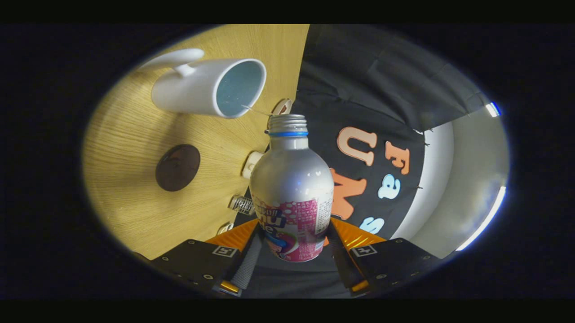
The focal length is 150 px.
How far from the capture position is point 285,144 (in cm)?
9.7

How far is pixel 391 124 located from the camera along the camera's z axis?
0.69 m

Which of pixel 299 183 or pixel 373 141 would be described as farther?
pixel 373 141

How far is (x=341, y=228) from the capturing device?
108 millimetres

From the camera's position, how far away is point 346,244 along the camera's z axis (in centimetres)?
8.1

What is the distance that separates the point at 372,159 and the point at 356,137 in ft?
0.53

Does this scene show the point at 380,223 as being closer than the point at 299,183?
No

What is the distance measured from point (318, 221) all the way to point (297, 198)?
0.109 ft

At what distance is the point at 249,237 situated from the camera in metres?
0.10

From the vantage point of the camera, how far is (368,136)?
693 millimetres

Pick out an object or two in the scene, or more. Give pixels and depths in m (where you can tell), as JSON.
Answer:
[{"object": "silver bottle", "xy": [291, 180], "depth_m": 0.089}, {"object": "white cup", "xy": [204, 87]}, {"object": "strip light", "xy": [484, 224]}, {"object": "round dark brown coaster", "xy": [178, 168]}, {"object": "wooden table", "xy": [130, 134]}]

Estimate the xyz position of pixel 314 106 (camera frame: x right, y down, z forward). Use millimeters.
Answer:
(123, -354, 713)

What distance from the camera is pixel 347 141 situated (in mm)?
700

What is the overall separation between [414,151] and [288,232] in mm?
981

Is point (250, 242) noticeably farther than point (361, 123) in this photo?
No

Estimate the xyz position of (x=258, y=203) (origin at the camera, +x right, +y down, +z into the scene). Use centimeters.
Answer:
(-2.4, 3.4, 10.1)

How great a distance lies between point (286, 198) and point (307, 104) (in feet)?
2.43

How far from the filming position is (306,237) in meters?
0.10
